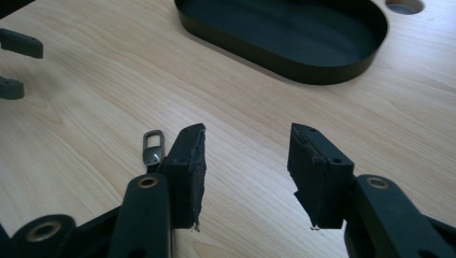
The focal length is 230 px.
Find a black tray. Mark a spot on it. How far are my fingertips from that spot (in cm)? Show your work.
Where the fingertips would meet: at (246, 142), depth ≈ 11.2 cm
Black tray: at (311, 40), depth ≈ 30.6 cm
Forward = object depth - fingertip depth = 30.6 - 11.2 = 19.4 cm
Right of the fingertips ≈ 10.1 cm
Down from the fingertips ≈ -12.3 cm
Distance = √(forward² + right² + down²) = √(19.4² + 10.1² + (-12.3)²) = 25.1 cm
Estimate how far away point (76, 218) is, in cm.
21.4
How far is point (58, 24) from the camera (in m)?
0.383
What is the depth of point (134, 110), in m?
0.275
